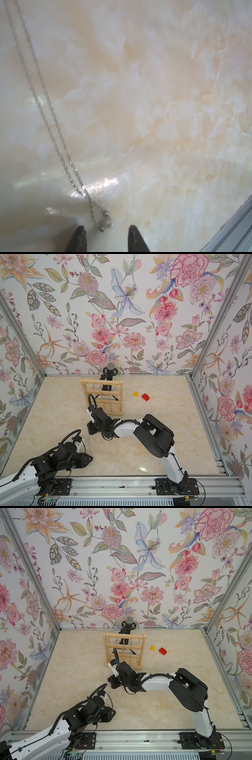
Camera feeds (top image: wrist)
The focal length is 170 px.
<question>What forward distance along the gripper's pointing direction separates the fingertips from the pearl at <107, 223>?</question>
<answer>That'd be 11mm.</answer>
